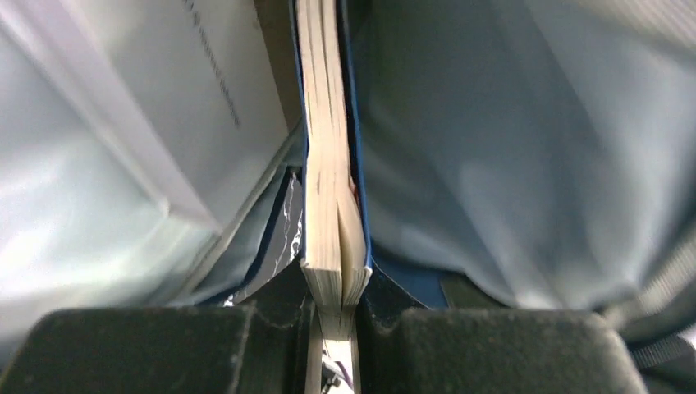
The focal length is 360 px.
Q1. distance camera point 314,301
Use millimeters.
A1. 86 mm.

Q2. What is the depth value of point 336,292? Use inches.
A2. 3.2 in.

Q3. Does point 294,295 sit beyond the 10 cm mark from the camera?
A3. No.

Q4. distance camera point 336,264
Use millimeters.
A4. 76 mm.

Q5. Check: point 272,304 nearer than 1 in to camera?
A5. No.

